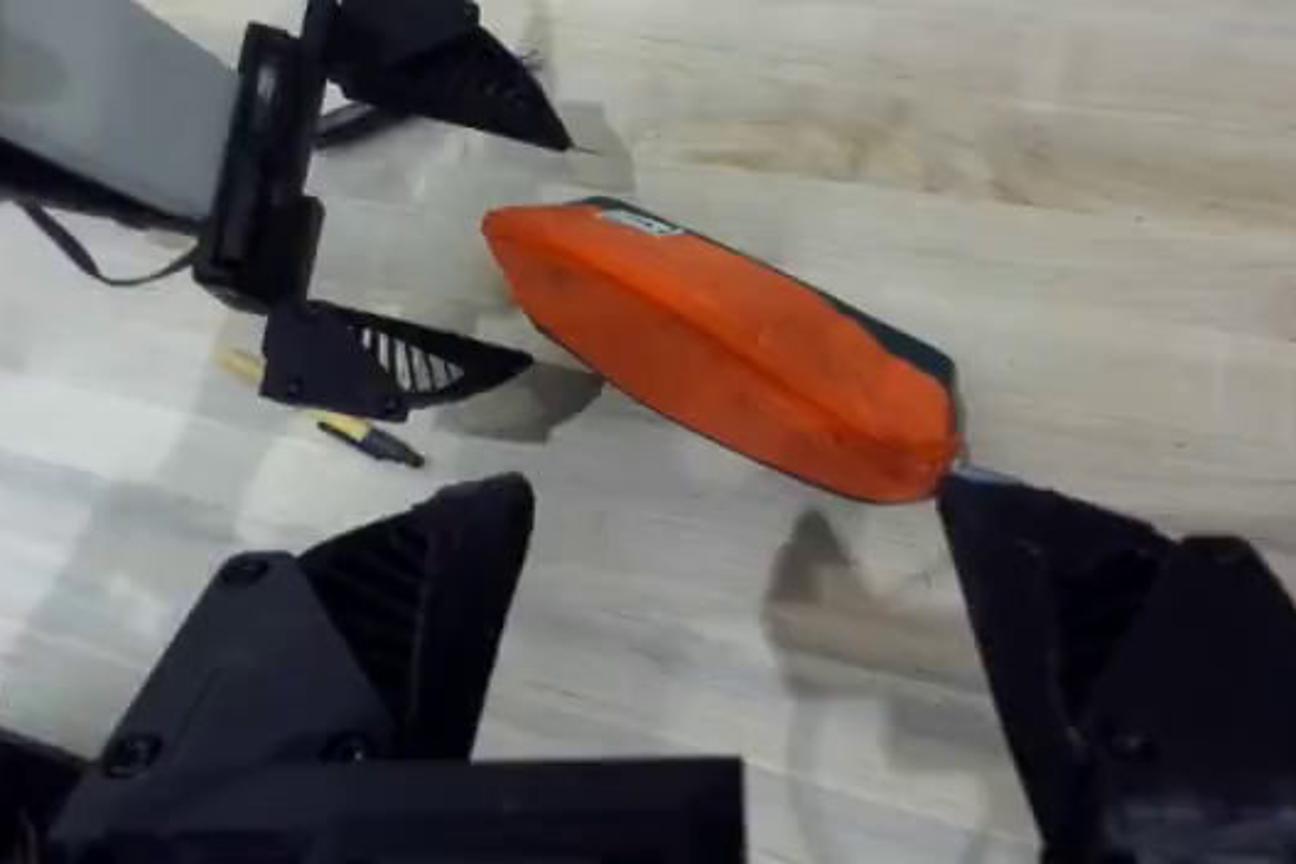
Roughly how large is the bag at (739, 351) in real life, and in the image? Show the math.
Actual span ≈ 22.4 cm
Edge pixels: (482, 227), (955, 456)
Span in pixels = √((955 − 482)² + (456 − 227)²) = 526 px
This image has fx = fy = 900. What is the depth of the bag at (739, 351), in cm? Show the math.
Depth = focal length × actual span ÷ span in pixels = 900 × 22.4 ÷ 526 = 38.3 cm
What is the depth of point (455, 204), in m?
0.49
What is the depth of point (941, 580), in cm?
40.9
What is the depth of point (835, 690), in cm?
41.4
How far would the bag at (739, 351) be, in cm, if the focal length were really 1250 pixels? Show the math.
Depth = focal length × actual span ÷ span in pixels = 1250 × 22.4 ÷ 526 = 53.2 cm
